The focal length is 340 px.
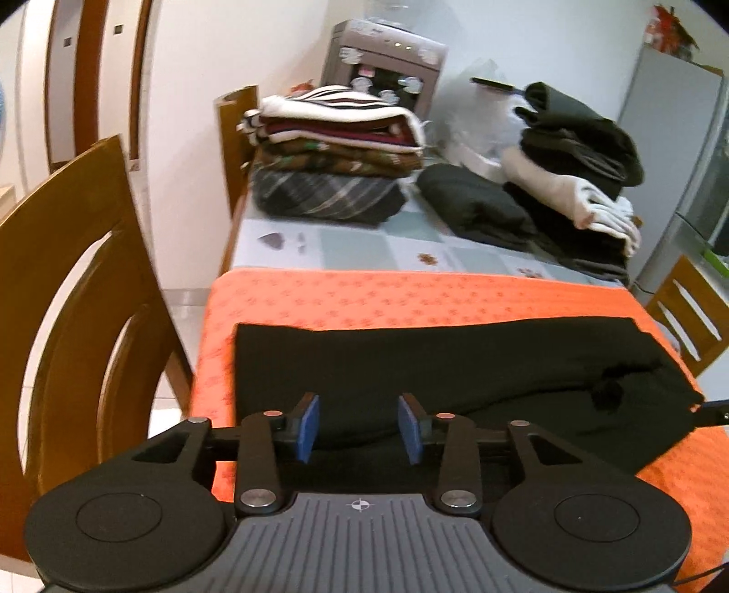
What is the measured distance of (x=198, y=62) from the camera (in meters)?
0.720

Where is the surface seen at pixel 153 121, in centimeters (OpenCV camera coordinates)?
(-65.5, -63.1, 80.7)

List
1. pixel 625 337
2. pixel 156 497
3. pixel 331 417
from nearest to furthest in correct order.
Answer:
pixel 156 497
pixel 331 417
pixel 625 337

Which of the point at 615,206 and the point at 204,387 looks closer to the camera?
the point at 204,387

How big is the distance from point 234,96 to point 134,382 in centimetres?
66.2

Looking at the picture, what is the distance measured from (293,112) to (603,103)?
150.7 centimetres

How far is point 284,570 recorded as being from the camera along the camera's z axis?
43 millimetres

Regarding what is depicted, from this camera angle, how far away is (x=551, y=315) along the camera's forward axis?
0.423 meters

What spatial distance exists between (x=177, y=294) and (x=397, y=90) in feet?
3.679

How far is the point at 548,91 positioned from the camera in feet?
1.424

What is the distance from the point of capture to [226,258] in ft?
1.198

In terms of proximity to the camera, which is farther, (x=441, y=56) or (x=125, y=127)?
(x=125, y=127)

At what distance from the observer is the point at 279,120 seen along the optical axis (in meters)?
0.346

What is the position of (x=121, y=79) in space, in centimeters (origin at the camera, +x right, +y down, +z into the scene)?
(-205.1, -206.9, 185.0)

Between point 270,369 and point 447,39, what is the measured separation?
1.137 metres

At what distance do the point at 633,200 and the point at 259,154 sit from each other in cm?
153.9

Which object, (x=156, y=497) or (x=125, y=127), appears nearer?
(x=156, y=497)

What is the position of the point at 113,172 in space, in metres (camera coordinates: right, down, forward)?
(-0.280, -0.168, 0.288)

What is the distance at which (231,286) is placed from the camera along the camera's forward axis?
314 mm

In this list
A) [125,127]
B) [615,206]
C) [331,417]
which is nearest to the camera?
[331,417]

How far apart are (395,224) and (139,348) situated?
410mm

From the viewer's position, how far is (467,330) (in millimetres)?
328

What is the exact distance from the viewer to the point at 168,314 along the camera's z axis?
453mm
